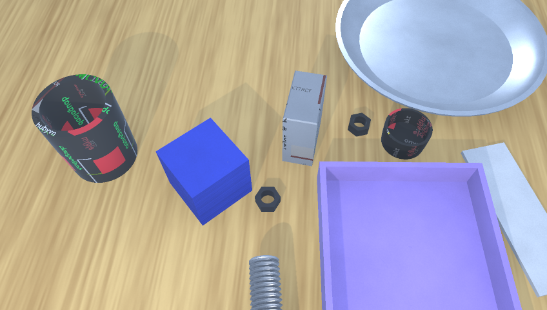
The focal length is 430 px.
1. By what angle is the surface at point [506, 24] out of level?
28 deg
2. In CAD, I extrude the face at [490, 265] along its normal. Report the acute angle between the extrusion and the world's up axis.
89 deg
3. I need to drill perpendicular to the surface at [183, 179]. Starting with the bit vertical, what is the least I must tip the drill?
1 deg
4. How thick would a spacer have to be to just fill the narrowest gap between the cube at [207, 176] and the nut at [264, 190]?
7 millimetres
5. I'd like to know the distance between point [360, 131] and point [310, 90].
64 millimetres
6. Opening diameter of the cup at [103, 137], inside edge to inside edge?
43 millimetres
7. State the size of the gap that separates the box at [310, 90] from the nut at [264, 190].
27 millimetres
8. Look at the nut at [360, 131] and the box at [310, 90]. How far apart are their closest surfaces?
22 millimetres
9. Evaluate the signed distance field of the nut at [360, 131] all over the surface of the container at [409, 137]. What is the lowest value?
10 millimetres
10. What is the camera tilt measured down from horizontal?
58 deg
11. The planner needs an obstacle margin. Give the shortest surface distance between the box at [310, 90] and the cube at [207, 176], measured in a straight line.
33 millimetres
